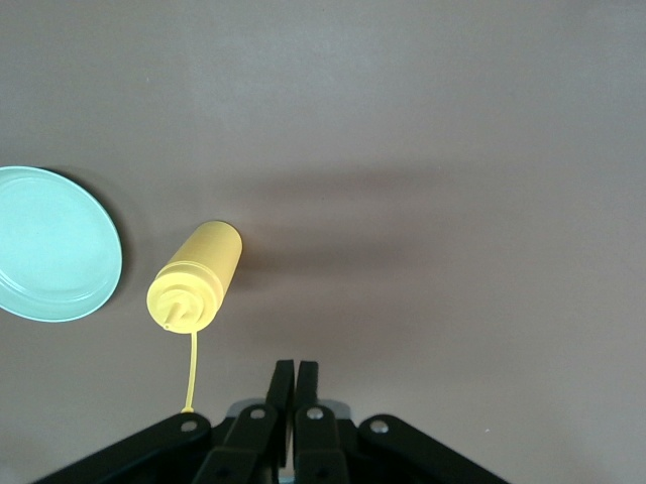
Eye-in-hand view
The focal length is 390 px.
Operator: In three-dimensional space, how far apart are the spot at (289, 332) and the yellow squeeze bottle at (191, 277) (cm)? Digits only.
Robot: 23.7
Operator: Tell me how far into the scene the mint-green plate at (46, 247) sits, measured from the camera. Use cm. Digits only.
Robot: 48.9
Operator: Tell me: the yellow squeeze bottle at (191, 277) or the spot at (286, 179), which is nearer the camera?
Robot: yellow squeeze bottle at (191, 277)
Operator: Which one is closer to the lens, the spot at (512, 321) or the spot at (570, 53), in this image?
Robot: spot at (570, 53)
Operator: The spot at (289, 332) — depth (cm)? Digits only.
Robot: 54.5
Operator: How far does the spot at (606, 158) lie from the point of view of this shot (cm)? Digits only.
Robot: 47.9
